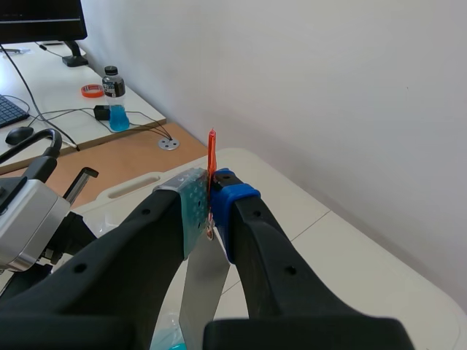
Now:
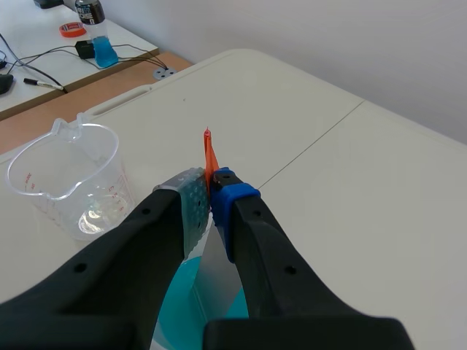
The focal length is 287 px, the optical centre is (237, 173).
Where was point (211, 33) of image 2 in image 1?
[214, 119]
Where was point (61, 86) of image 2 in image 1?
[75, 144]
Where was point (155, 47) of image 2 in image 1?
[163, 117]
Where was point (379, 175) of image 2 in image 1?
[332, 281]
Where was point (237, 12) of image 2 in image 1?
[238, 109]
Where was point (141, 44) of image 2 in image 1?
[151, 114]
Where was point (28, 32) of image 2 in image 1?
[53, 88]
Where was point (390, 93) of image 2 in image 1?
[355, 199]
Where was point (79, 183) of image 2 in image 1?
hidden
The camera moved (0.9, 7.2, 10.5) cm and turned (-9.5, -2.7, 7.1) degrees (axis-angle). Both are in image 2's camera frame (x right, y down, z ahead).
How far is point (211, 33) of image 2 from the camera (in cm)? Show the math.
In image 1: (214, 119)
Lens distortion: small
With the camera's turn undone = (214, 119) rotated by (9.5, 2.7, -7.1) degrees = (217, 71)
Shift in y = 71 - 33 = 38 px
Pixels from centre = 71 - 173 = -102 px
Depth = (focal length · move down - pixels from centre · move ahead) / shift = (287 · 7.2 - (-102) · 10.5) / 38 = (2066.4 - (-1071)) / 38 = 3137.4 / 38 = 82.6 cm
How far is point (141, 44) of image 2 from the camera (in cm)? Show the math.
In image 1: (151, 114)
Lens distortion: small
With the camera's turn undone = (151, 114) rotated by (9.5, 2.7, -7.1) degrees = (152, 74)
Shift in y = 74 - 44 = 30 px
Pixels from centre = 74 - 173 = -99 px
Depth = (focal length · move down - pixels from centre · move ahead) / shift = (287 · 7.2 - (-99) · 10.5) / 30 = (2066.4 - (-1039.5)) / 30 = 3105.9 / 30 = 103.5 cm
